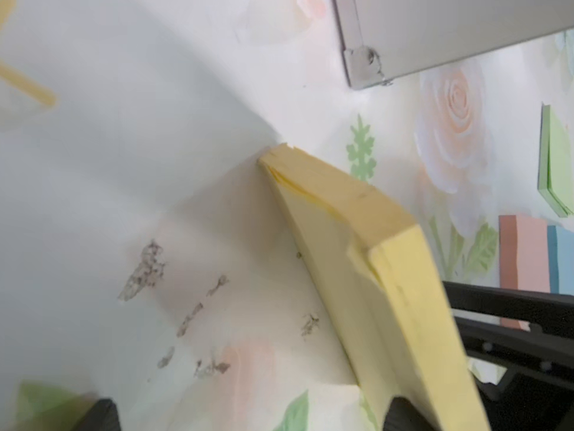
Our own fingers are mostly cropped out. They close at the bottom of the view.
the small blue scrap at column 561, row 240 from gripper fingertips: 39 cm
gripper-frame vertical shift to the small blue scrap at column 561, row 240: down: 11 cm
